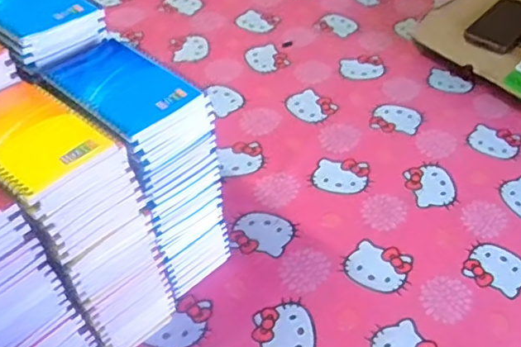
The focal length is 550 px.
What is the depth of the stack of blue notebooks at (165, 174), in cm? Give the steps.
Opposite edges: (96, 43), (228, 258)
Real span ≈ 27.4 cm
Apparent span = √((228 − 96)² + (258 − 43)²) = 252 px
Distance = focal length × real span ÷ apparent span = 550 × 27.4 ÷ 252 = 59.8 cm
